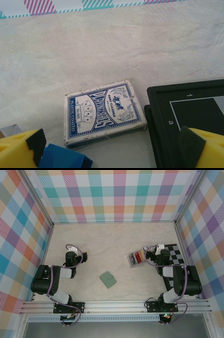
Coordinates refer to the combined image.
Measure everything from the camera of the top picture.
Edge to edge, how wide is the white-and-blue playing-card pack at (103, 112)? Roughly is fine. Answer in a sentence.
Measured across, the white-and-blue playing-card pack at (103, 112) comes to 9 centimetres.
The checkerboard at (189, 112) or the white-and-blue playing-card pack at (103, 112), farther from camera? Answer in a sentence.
Depth comparison of the checkerboard at (189, 112) and the white-and-blue playing-card pack at (103, 112): the farther is the white-and-blue playing-card pack.
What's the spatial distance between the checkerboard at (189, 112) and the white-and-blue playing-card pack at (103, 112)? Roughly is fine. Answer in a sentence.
The vector from the checkerboard at (189, 112) to the white-and-blue playing-card pack at (103, 112) has a length of 9 centimetres.
